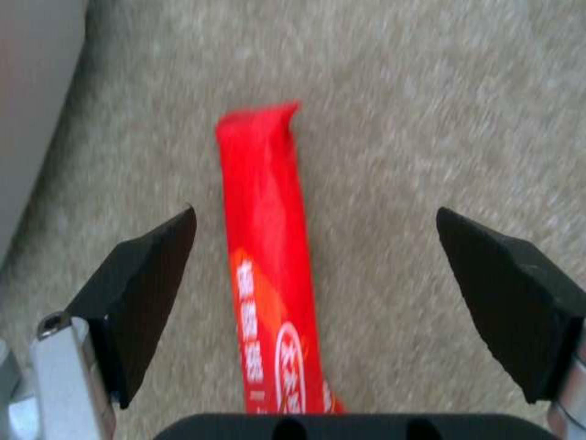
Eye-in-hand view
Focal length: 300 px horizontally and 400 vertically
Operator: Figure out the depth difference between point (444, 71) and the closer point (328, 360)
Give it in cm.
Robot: Approximately 2.7cm
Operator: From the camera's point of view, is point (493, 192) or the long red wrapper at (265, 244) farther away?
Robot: Point (493, 192)
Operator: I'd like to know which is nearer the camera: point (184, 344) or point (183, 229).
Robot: Point (183, 229)
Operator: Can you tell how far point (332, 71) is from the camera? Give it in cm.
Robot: Approximately 20.0cm
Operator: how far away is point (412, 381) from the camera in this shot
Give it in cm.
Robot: Approximately 17.7cm
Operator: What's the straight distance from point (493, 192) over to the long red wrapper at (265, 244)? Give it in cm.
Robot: Approximately 15.0cm
